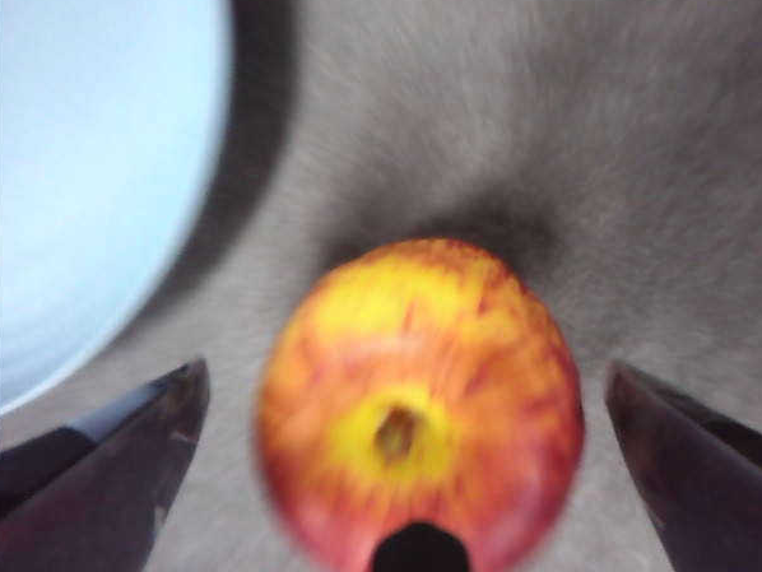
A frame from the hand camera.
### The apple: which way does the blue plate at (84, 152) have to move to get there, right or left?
right

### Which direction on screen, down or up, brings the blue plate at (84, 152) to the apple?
down

